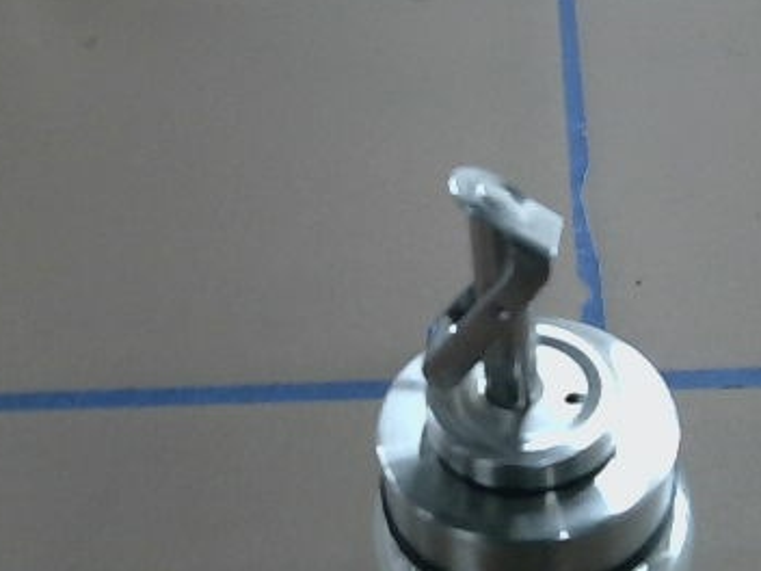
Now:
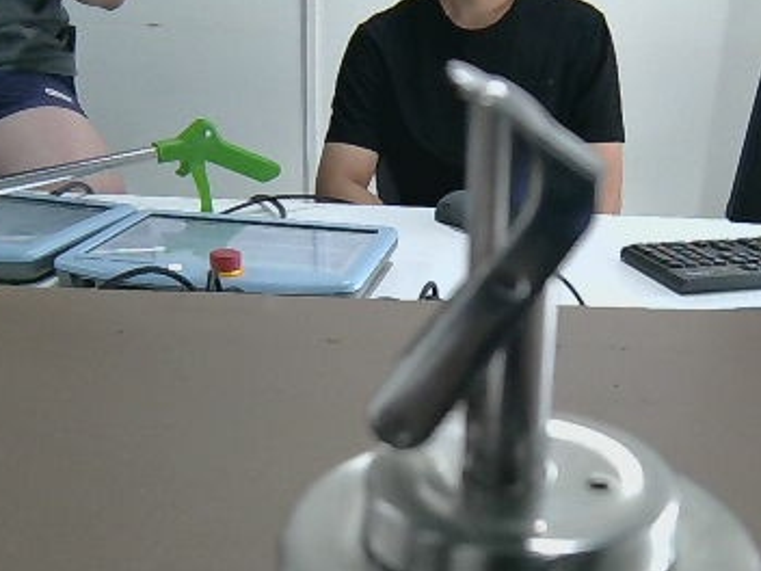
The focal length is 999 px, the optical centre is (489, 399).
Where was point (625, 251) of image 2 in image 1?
out of view
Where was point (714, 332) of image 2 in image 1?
out of view
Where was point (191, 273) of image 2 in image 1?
out of view
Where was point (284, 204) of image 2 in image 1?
out of view
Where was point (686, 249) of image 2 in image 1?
out of view
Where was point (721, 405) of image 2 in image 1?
out of view
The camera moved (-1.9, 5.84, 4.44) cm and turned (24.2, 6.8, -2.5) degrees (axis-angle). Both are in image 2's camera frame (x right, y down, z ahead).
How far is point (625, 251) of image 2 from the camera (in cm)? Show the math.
In image 1: out of view, so can't triangulate
Depth ≈ 116.4 cm
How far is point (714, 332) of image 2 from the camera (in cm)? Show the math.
In image 1: out of view, so can't triangulate
Depth ≈ 66.1 cm
